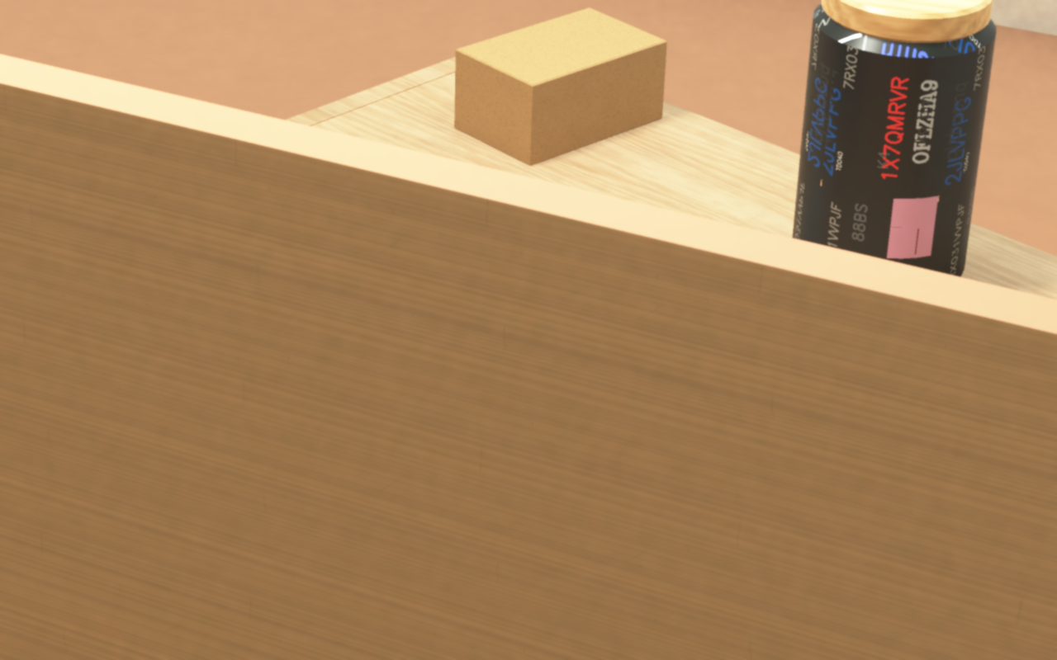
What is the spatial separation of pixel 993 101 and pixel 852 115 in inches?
116.62

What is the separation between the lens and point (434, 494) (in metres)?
0.797

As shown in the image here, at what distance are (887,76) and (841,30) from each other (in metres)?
0.032

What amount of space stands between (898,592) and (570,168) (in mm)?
617

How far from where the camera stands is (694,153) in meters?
1.343

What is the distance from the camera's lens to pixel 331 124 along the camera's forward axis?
1361 mm

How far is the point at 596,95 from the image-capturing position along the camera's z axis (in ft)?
4.381

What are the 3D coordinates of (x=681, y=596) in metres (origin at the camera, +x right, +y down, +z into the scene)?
(0.049, 0.085, 0.770)

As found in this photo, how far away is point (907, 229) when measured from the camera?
1.171m

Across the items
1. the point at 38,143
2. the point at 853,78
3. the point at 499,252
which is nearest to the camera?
the point at 499,252

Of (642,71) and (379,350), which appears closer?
(379,350)

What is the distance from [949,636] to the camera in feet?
2.403

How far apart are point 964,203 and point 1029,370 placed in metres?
0.512

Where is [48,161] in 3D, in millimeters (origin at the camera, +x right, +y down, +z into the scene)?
(-160, -56, 806)

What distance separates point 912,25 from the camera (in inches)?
44.18

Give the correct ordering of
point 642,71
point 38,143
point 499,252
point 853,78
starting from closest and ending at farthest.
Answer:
point 499,252 → point 38,143 → point 853,78 → point 642,71

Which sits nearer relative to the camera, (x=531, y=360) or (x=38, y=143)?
(x=531, y=360)

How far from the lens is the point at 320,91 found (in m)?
3.986

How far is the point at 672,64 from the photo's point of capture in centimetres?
412.9

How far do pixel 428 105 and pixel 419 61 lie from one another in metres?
2.741

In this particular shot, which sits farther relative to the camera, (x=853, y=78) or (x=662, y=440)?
(x=853, y=78)

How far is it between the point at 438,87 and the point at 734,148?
183mm

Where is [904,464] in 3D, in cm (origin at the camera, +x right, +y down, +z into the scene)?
(11.1, 4.0, 71.2)
